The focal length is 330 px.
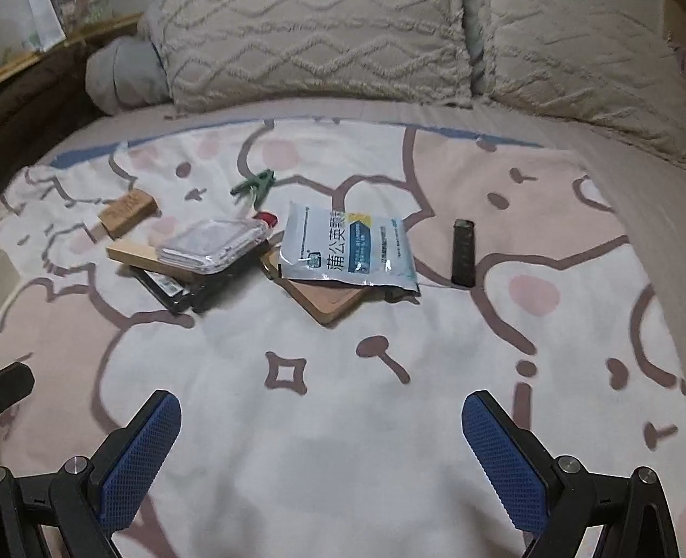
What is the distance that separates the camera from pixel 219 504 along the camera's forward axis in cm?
13.0

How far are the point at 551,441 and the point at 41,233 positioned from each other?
601mm

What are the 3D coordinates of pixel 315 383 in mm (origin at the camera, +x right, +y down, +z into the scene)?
(-15, 59, 181)

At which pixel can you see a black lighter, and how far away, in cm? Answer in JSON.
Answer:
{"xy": [463, 252], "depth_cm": 25.4}

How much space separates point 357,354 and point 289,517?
101mm

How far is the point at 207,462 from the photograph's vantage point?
146 millimetres

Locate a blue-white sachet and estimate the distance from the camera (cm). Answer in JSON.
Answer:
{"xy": [348, 248], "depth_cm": 22.7}

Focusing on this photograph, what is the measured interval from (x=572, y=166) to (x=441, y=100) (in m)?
0.349

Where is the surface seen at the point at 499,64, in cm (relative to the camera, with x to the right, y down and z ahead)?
(31.9, -43.2, 51.3)

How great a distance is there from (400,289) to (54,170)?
642mm

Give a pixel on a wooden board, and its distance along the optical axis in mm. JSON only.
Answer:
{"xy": [329, 302], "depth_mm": 212}

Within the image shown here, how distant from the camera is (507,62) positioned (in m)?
0.502

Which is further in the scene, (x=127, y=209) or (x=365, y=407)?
(x=127, y=209)

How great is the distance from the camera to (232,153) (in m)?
0.357

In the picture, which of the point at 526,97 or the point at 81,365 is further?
the point at 526,97

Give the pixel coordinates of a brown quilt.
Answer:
(14, 132)

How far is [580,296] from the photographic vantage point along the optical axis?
0.209 meters

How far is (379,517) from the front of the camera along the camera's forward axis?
128 mm

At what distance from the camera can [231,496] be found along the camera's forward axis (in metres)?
0.133

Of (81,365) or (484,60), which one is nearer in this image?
(81,365)

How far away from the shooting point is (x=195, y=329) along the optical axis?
210 millimetres
